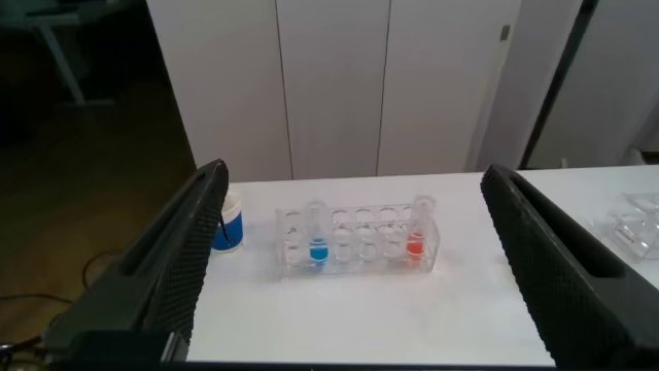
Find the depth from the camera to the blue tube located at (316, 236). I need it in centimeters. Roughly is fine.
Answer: 48
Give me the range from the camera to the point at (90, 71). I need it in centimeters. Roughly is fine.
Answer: 309
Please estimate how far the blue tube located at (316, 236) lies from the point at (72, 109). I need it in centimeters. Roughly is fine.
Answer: 336
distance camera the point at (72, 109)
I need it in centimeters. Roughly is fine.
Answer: 290
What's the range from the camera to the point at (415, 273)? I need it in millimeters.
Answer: 502
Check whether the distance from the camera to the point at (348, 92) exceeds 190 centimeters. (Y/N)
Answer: N
